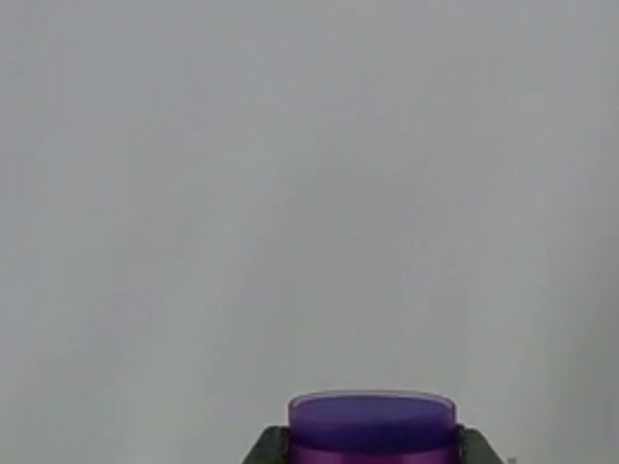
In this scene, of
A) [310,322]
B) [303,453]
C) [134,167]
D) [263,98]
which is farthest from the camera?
[134,167]

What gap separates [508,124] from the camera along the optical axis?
1.472 ft

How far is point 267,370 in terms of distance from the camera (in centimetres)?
47.4

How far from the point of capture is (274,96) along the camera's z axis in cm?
54.7

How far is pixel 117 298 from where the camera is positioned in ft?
1.82

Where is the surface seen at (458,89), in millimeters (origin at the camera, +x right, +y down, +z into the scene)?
(75, -71, 474)

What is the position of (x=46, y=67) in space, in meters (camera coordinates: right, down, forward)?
(-0.184, -0.114, 0.687)

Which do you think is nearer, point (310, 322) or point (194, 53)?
point (310, 322)

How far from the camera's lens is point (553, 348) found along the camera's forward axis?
391mm

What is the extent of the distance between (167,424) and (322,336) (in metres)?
0.10

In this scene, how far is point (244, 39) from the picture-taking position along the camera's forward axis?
58.1 centimetres

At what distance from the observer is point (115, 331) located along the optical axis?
546 mm

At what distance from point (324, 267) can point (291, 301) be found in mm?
25

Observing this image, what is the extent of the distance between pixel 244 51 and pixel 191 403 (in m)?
0.22

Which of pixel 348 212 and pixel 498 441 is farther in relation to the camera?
pixel 348 212

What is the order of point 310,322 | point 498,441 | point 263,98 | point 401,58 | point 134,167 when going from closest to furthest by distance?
point 498,441 < point 310,322 < point 401,58 < point 263,98 < point 134,167

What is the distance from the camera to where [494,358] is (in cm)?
40.6

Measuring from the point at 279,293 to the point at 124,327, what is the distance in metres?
0.11

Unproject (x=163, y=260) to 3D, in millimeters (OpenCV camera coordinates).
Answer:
(-83, 17, 546)

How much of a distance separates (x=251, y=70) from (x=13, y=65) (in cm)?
23.3

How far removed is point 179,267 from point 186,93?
0.387ft

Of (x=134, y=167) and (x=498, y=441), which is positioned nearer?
(x=498, y=441)

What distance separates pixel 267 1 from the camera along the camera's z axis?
581 millimetres
